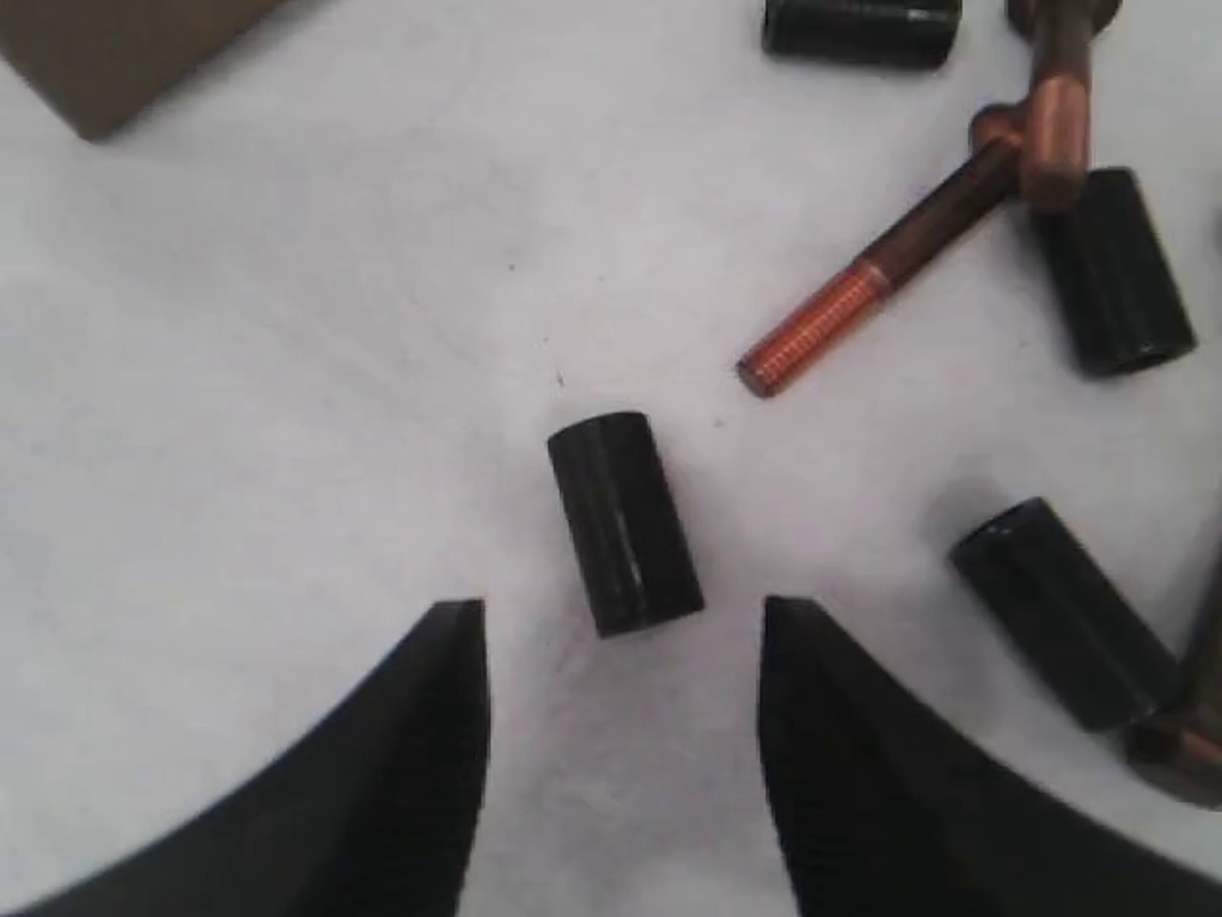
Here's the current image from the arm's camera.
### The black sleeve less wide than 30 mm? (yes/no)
yes

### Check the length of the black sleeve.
36 mm

